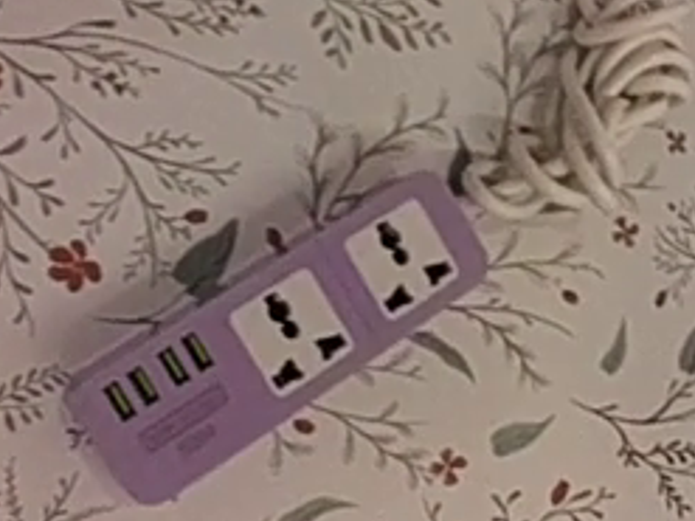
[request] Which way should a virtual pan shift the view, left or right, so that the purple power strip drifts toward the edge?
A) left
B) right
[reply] B
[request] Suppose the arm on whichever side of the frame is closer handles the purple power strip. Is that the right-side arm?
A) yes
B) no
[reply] B
